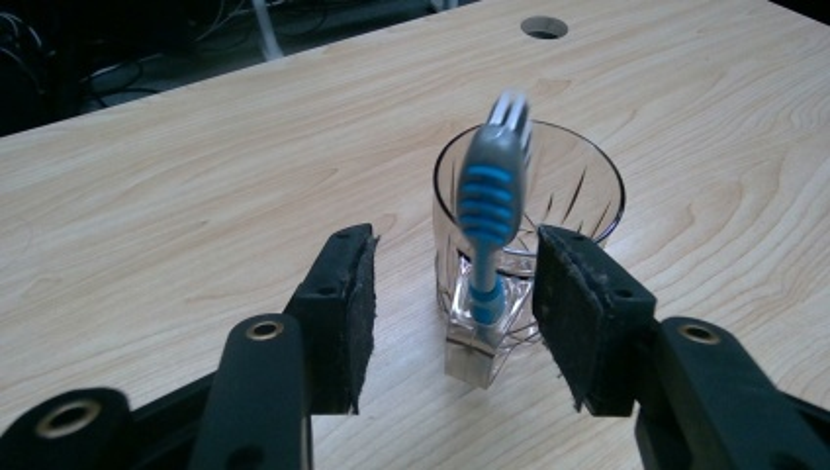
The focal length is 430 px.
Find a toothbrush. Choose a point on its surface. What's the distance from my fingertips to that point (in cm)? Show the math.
Where the fingertips would meet: at (451, 263), depth ~ 11.4 cm
Toothbrush: at (492, 177), depth ~ 7.1 cm
Forward = object depth - fingertip depth = 7.1 - 11.4 = -4.3 cm
Right of the fingertips ~ 0.3 cm
Down from the fingertips ~ -1.7 cm
Distance = sqrt(forward**2 + right**2 + down**2) = sqrt((-4.3)**2 + 0.3**2 + (-1.7)**2) = 4.6 cm
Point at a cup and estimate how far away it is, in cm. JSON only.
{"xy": [574, 200], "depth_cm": 21.2}
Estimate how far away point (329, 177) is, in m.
0.317
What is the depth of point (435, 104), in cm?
36.7
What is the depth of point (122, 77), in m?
1.521
